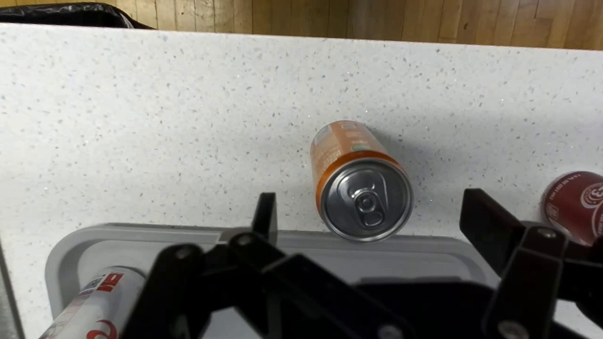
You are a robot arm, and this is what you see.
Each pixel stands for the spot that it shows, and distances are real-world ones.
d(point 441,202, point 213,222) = 20.7 cm
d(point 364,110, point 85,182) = 24.6 cm
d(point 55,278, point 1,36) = 20.3 cm
